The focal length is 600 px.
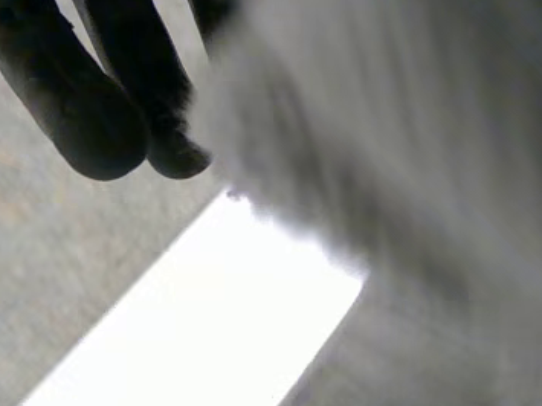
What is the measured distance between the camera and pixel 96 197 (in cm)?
63.1

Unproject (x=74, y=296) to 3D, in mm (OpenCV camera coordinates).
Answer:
(-206, 98, 632)

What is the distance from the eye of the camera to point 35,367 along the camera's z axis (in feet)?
2.047

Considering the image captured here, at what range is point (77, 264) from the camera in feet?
2.066

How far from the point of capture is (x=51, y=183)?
2.008ft

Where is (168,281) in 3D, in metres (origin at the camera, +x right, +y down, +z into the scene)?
(-0.097, 0.075, 0.574)

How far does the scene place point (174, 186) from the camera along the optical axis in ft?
2.167

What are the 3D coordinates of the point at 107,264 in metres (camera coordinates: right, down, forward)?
(-0.174, 0.066, 0.642)

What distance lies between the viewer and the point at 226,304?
440 millimetres

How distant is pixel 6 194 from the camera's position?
1.961 feet

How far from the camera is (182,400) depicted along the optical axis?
0.379m

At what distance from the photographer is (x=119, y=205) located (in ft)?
2.101
